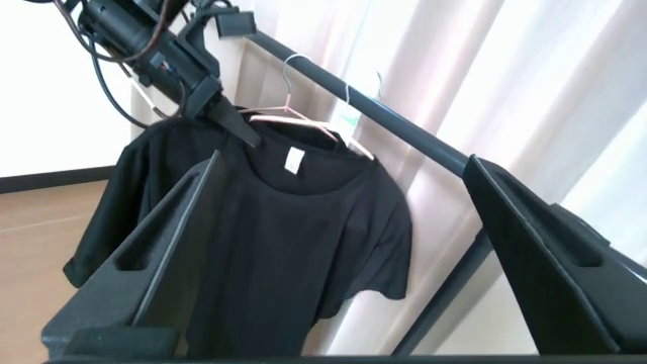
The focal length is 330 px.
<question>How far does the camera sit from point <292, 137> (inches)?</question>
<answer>22.6</answer>
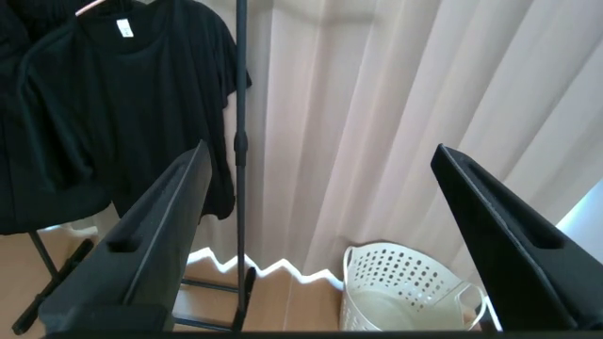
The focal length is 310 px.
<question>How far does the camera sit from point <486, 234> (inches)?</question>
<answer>3.8</answer>
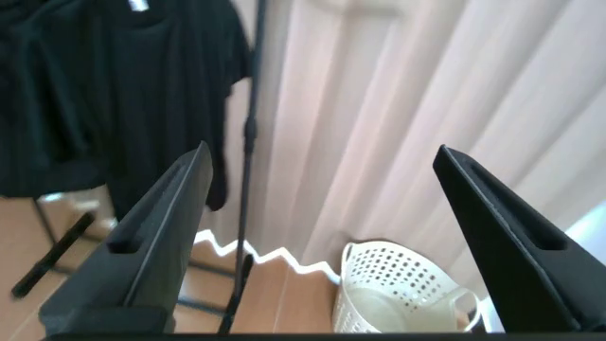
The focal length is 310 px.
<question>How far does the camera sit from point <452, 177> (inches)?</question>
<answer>4.7</answer>
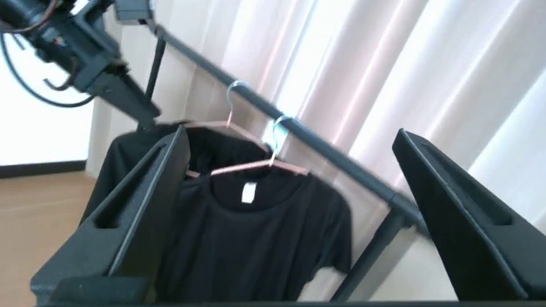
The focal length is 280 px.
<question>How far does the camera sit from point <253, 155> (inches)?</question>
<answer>23.7</answer>
